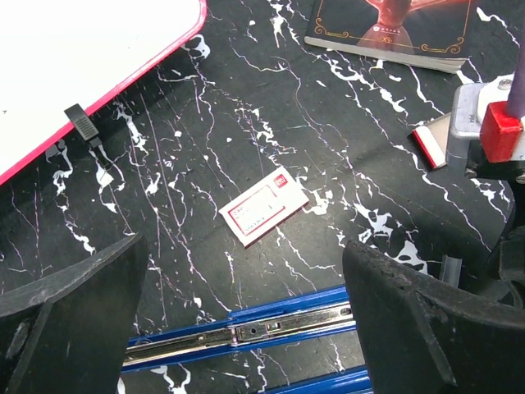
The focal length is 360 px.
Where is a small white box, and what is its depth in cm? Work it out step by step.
Location: (270, 201)
Edges: (231, 229), (296, 183)
Apparent span = √((296 − 231)² + (229 − 183)²) = 80 px
Real span ≈ 6.8 cm
Depth = focal length × real span / apparent span = 360 × 6.8 / 80 = 30.6 cm
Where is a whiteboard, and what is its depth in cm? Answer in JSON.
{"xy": [11, 59], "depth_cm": 26.6}
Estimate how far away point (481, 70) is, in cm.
32.7
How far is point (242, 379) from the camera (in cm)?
28.6
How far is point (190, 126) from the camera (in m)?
0.334
